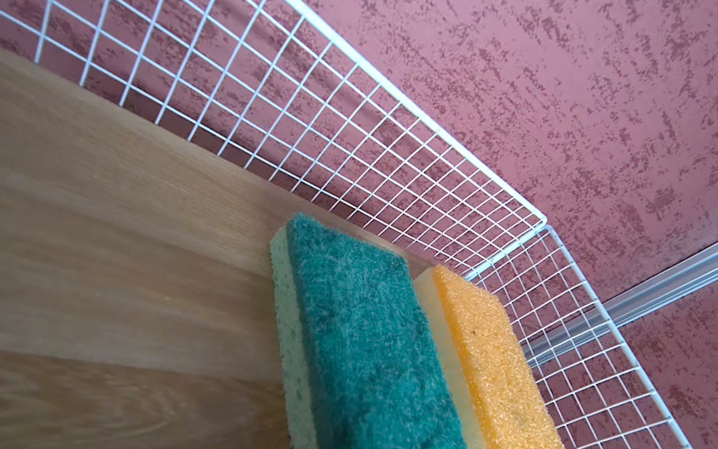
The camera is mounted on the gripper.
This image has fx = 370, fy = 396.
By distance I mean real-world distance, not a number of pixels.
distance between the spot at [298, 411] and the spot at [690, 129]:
46.4 centimetres.
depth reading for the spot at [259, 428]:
10.6 centimetres.
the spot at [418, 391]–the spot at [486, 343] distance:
8.2 centimetres.
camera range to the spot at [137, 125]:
14.5 centimetres.
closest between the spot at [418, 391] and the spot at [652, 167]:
The spot at [418, 391].
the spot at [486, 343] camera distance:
19.9 centimetres.
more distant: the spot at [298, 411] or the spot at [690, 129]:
The spot at [690, 129].
